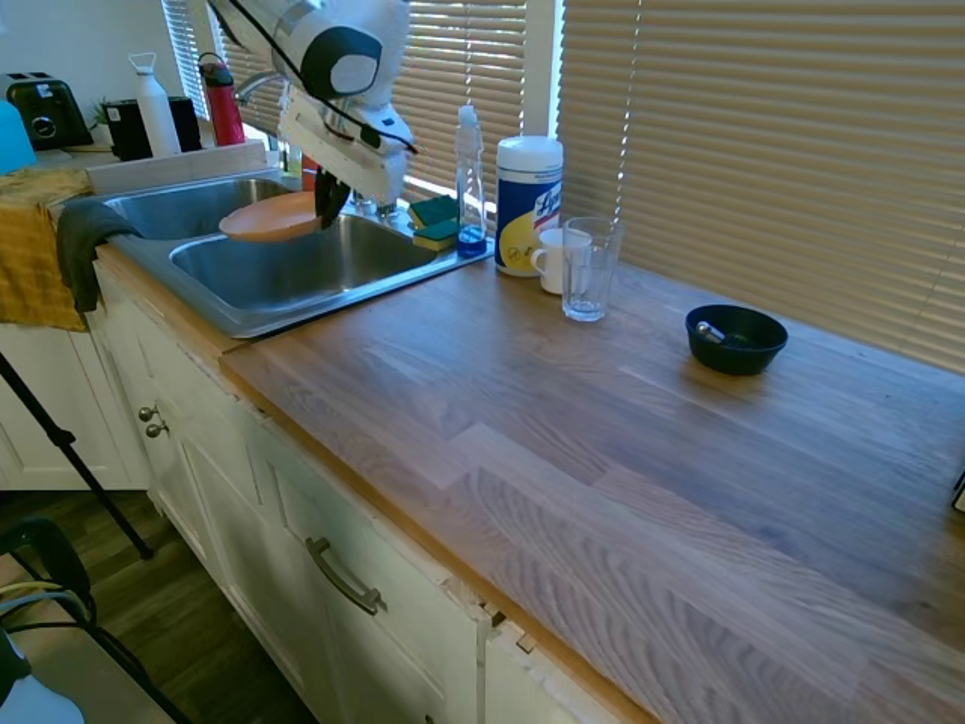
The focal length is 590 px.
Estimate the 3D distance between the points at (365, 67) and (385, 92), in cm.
8.2
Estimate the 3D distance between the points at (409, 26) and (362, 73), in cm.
9.3
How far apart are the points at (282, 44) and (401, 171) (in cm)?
20.9
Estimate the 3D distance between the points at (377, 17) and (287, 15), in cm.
9.8
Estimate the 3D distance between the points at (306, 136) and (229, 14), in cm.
19.2
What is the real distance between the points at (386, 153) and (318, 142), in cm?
12.5
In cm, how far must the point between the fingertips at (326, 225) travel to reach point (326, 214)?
2.8
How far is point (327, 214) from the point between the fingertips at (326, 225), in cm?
3.0
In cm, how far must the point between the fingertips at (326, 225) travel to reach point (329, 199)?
5.3
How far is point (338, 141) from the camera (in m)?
0.80
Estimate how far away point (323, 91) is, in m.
0.65
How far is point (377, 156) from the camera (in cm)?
76.9
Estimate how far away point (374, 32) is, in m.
0.67
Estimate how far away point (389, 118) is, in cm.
77.2
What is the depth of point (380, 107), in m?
0.75
